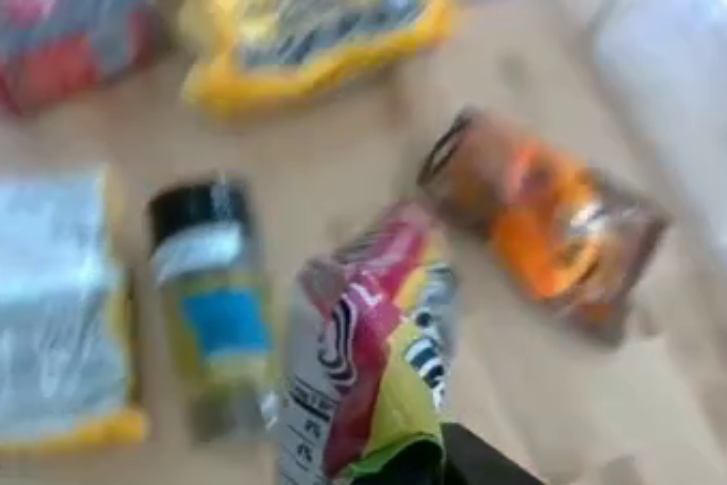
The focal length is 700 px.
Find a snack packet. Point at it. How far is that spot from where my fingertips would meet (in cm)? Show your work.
Where the fingertips would meet: pixel (445, 465), depth ~ 10.9 cm
Snack packet: pixel (292, 24), depth ~ 30.3 cm
Ahead = object depth - fingertip depth = 30.3 - 10.9 = 19.4 cm
Right of the fingertips ~ -4.8 cm
Down from the fingertips ~ -15.9 cm
Straight-line distance = sqrt(ahead**2 + right**2 + down**2) = sqrt(19.4**2 + (-4.8)**2 + (-15.9)**2) = 25.5 cm
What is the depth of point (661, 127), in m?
0.364
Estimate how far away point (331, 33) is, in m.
0.304
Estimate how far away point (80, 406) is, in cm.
25.8
